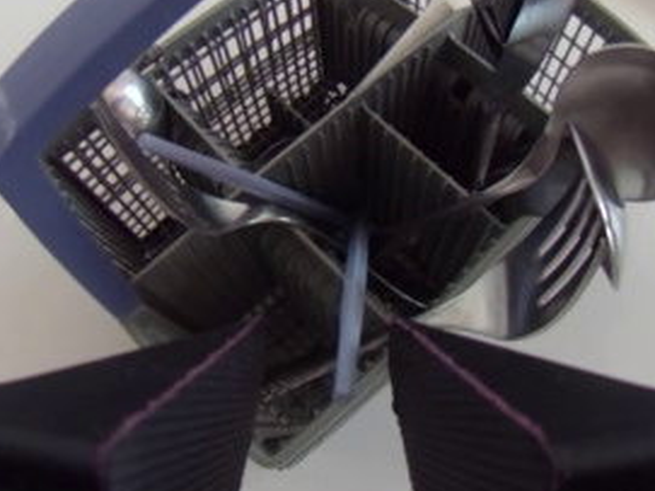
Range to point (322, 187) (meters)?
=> 0.22 meters
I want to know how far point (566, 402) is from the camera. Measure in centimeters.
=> 6 centimeters
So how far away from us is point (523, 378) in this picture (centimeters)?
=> 7 centimeters
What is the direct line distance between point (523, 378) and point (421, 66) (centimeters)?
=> 16 centimeters
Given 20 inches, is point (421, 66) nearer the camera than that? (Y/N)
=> Y
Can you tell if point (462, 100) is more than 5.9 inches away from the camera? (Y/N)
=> Y
